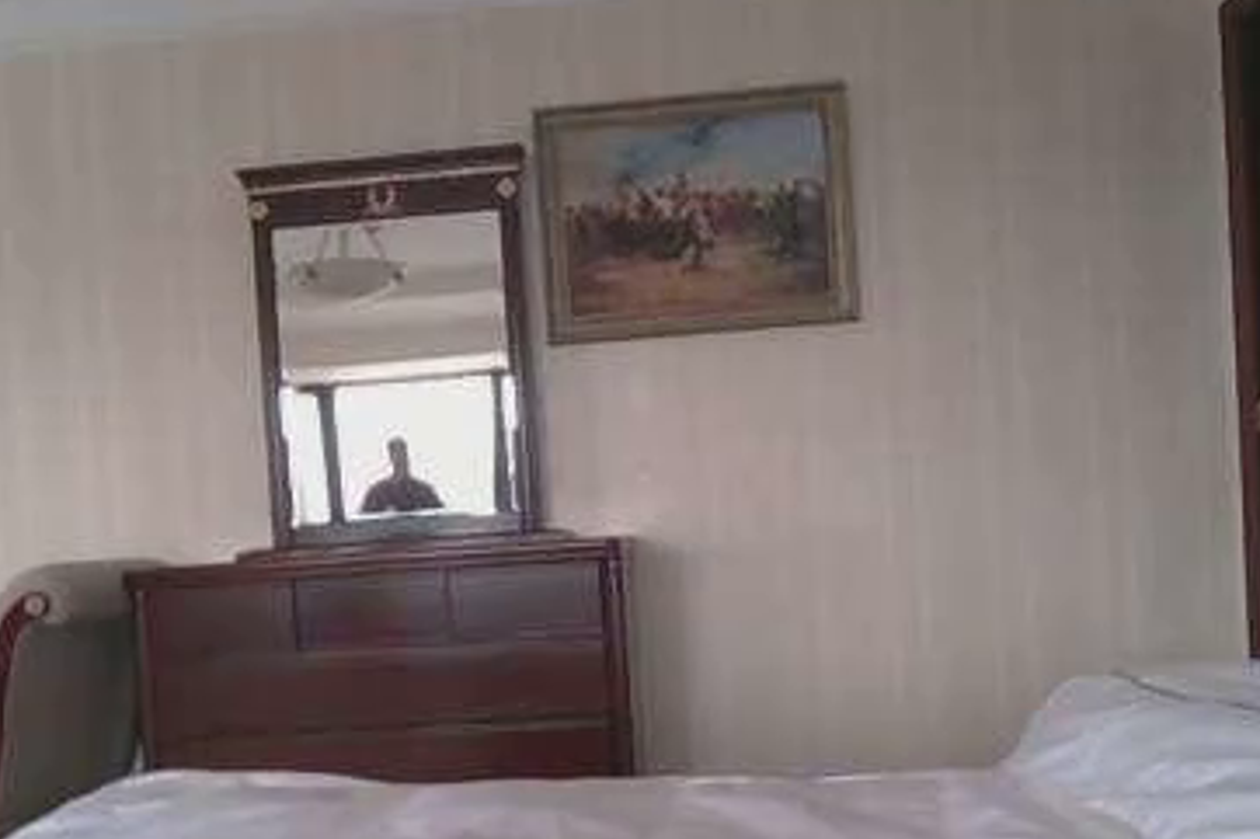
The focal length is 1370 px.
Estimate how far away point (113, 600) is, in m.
3.130
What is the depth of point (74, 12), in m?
3.608
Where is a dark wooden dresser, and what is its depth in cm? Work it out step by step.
Location: (447, 659)
Opposite edges: (140, 672), (624, 654)
Size in pixels = sqrt((624 - 140)^2 + (672 - 654)^2) = 484 px
True size: about 112.9 cm
Depth = focal length * true size / size in pixels = 1370 * 112.9 / 484 = 319.6 cm
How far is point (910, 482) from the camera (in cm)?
351.8
